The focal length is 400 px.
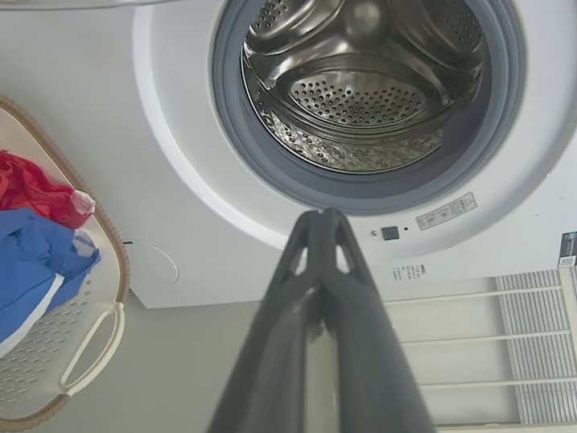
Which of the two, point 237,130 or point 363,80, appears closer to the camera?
point 237,130

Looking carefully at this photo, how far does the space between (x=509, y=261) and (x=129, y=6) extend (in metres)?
0.560

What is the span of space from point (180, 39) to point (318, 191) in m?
0.248

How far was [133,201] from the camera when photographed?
0.582 metres

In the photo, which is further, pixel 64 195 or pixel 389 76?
pixel 389 76

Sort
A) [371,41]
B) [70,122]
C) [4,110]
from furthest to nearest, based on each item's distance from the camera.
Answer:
1. [371,41]
2. [70,122]
3. [4,110]

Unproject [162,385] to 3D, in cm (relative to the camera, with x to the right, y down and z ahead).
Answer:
(-24.0, 32.7, 80.9)

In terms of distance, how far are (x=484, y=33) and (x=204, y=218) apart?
1.386 ft

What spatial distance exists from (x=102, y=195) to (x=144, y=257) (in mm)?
125

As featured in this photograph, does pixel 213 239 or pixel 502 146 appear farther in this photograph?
pixel 213 239

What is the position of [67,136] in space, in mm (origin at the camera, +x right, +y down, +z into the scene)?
(-281, -103, 530)

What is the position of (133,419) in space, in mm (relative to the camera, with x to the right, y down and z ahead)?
(-265, 351, 729)

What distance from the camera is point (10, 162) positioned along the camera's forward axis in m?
0.467

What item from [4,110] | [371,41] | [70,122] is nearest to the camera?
[4,110]

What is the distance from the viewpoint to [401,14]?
2.293ft

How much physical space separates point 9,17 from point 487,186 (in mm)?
583

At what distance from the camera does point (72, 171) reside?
1.599ft

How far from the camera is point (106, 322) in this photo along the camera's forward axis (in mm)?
530

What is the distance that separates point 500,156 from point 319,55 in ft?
1.542

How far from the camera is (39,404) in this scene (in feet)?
1.404

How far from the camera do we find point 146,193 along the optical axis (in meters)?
0.567

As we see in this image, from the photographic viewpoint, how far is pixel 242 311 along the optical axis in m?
1.109

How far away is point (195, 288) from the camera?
0.690 m
